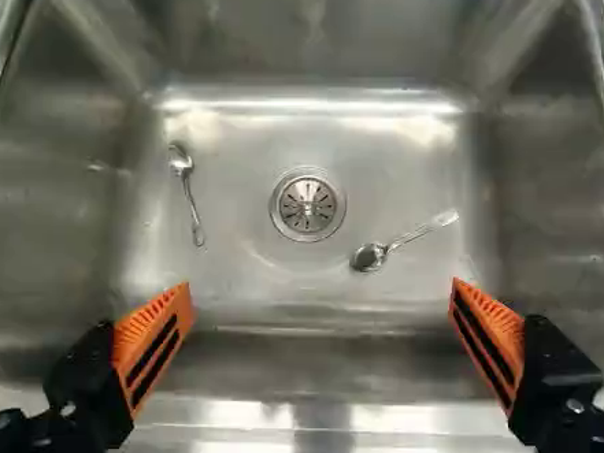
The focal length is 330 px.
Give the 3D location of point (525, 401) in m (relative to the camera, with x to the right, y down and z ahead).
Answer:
(0.079, 0.062, 0.113)

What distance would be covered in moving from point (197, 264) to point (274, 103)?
0.263 meters

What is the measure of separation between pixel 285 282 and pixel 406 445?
26.3 centimetres

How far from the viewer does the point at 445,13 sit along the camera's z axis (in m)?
0.364

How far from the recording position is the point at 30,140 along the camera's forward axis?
32.8 cm

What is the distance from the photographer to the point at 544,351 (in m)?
0.106

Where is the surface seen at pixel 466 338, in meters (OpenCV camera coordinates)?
(0.081, 0.055, 0.160)

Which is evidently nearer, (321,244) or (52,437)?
(52,437)

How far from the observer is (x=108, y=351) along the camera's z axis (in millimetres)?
127

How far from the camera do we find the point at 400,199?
1.548 feet

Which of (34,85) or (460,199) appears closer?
(34,85)

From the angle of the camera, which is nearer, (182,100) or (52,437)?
(52,437)

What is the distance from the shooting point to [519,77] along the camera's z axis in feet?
1.213

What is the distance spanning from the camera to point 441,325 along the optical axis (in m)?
0.423

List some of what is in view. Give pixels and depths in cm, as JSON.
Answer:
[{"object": "steel basin", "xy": [265, 126], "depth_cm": 49.8}]

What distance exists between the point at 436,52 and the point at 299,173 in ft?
0.813

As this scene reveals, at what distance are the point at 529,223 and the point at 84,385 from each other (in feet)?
1.364

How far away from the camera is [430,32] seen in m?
0.389
